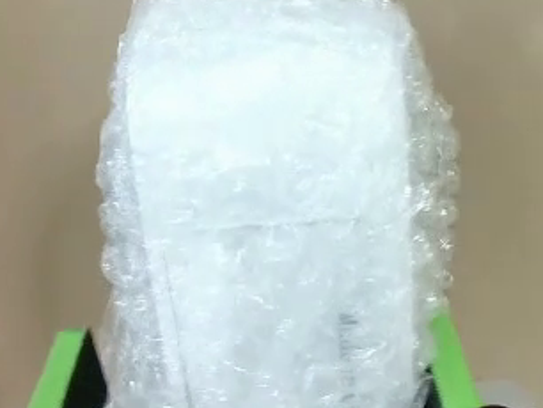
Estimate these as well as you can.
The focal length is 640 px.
I need the actual distance from the spot at [149, 213] to the spot at [426, 242], not the on-screen one.
=> 5.1 centimeters
Estimate the true distance between the spot at [210, 199] and the spot at [93, 36].
=> 10.6 centimeters
6 centimeters — is the spot at [210, 199] closer than that to the camera?
=> no
Can you tell how far the spot at [149, 213] is from the camera?
=> 11.2 centimeters
